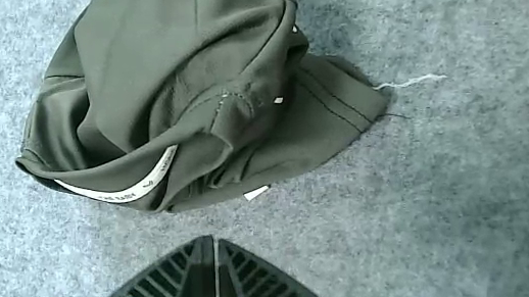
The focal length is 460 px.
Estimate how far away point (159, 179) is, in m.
0.206
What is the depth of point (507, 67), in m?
0.204
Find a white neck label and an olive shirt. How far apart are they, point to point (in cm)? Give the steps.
White neck label: pixel (114, 195), depth: about 21.5 cm
Olive shirt: pixel (181, 79), depth: about 18.4 cm
Gap in the image plane: about 6.0 cm
Depth gap = 21.5 - 18.4 = 3.1 cm
Straight-line distance = sqrt(gap in the image plane^2 + depth gap^2) = sqrt(6.0^2 + 3.1^2) = 6.8 cm
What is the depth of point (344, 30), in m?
0.236
